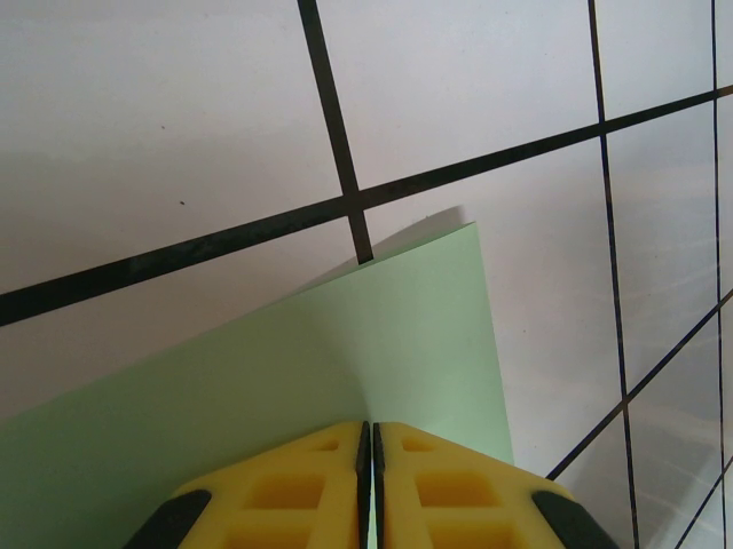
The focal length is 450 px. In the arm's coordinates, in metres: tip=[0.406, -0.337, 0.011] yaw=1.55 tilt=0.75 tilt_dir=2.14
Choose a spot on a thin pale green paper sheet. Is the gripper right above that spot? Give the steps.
Thin pale green paper sheet: pixel (387, 342)
Spot straight below the gripper: (363, 437)
Gap right in the picture: about 0.006 m
Gap up in the picture: about 0.020 m
Picture right, in the arm's axes = (cos(yaw), sin(yaw)) = (cos(1.55), sin(1.55)) = (0.021, 1.000)
Picture up, in the arm's axes = (-sin(yaw), cos(yaw)) = (-1.000, 0.021)
Move = gap right * picture right + gap up * picture up = 0.006 * (0.021, 1.000) + 0.020 * (-1.000, 0.021) = (-0.020, 0.006) m
Target = tip + move = (0.406, -0.337) + (-0.020, 0.006) = (0.386, -0.331) m
Distance to move = sqrt((-0.020)^2 + 0.006^2) = 0.021 m
Lined up (within 0.02 m)? 0.021 >= 0.02, so no
